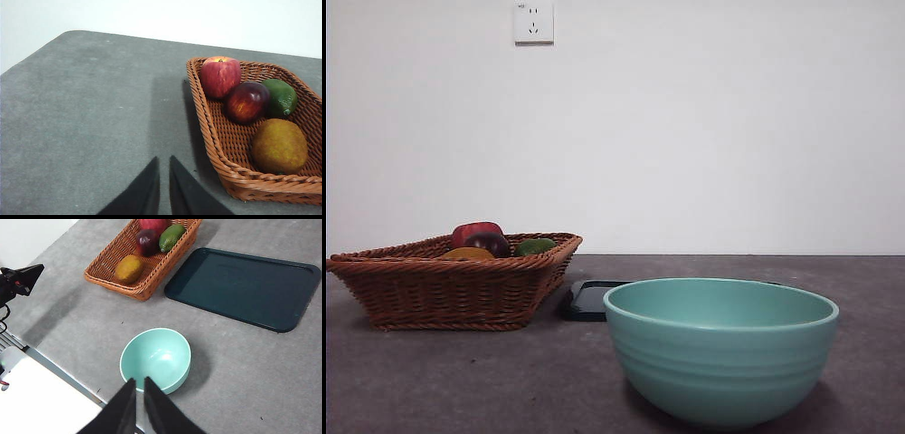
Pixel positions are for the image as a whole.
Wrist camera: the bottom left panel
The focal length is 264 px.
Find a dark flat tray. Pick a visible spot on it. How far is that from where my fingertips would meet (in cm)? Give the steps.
Where the fingertips would meet: at (140, 386), depth ≈ 12.3 cm
Dark flat tray: at (243, 288), depth ≈ 51.9 cm
Forward = object depth - fingertip depth = 51.9 - 12.3 = 39.6 cm
Right of the fingertips ≈ 20.4 cm
Down from the fingertips ≈ -9.7 cm
Total distance = √(forward² + right² + down²) = √(39.6² + 20.4² + (-9.7)²) = 45.6 cm
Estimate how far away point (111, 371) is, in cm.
50.7
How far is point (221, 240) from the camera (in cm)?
63.4
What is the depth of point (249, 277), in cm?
53.2
